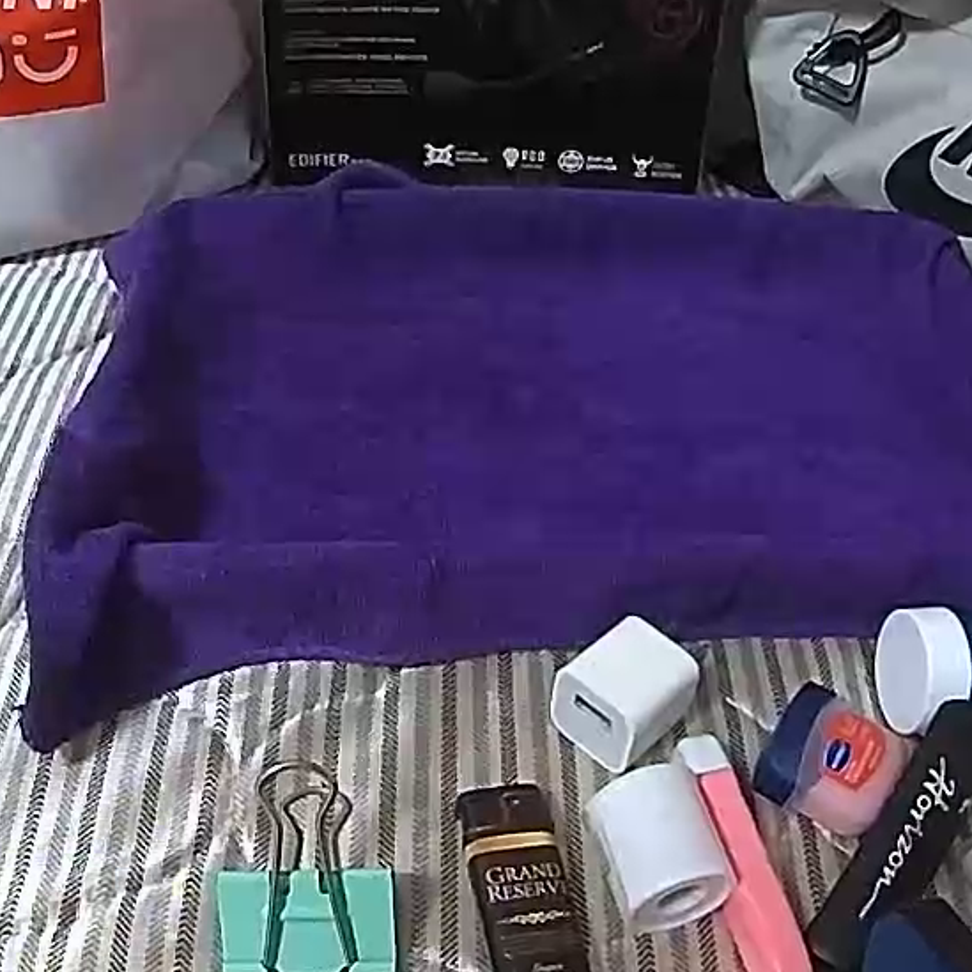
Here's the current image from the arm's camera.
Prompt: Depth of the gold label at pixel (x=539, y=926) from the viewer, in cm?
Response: 24.0 cm.

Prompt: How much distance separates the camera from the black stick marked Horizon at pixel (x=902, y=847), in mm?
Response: 241 mm.

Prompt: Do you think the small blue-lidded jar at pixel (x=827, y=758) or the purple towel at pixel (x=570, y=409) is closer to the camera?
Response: The small blue-lidded jar.

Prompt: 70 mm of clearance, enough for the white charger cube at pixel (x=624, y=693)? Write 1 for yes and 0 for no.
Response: 1

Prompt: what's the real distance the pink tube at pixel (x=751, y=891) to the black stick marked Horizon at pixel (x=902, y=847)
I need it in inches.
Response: 1.6 in.

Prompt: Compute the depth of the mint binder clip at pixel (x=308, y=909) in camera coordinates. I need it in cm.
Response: 24.1 cm.

